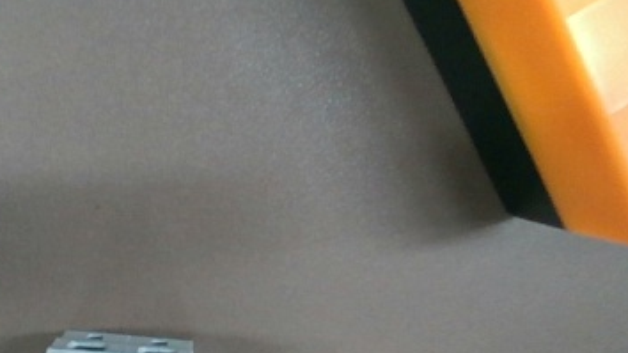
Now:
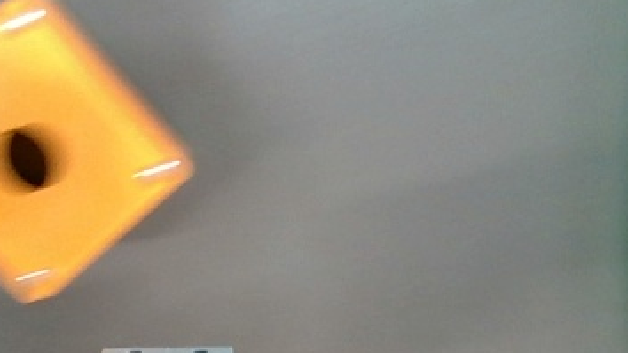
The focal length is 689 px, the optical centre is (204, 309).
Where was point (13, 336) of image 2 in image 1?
out of view
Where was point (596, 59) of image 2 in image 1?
out of view
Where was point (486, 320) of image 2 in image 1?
out of view
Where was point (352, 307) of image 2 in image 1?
out of view
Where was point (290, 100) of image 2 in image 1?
out of view
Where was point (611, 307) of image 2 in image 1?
out of view
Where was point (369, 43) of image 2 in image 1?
out of view
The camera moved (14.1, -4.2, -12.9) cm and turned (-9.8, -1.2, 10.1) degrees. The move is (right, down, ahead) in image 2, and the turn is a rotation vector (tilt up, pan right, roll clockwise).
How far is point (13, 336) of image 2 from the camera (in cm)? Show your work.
In image 1: out of view, so can't triangulate
Depth by eye ≈ 32.2 cm
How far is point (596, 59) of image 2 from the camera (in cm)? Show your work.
In image 1: out of view, so can't triangulate
Depth by eye ≈ 28.5 cm
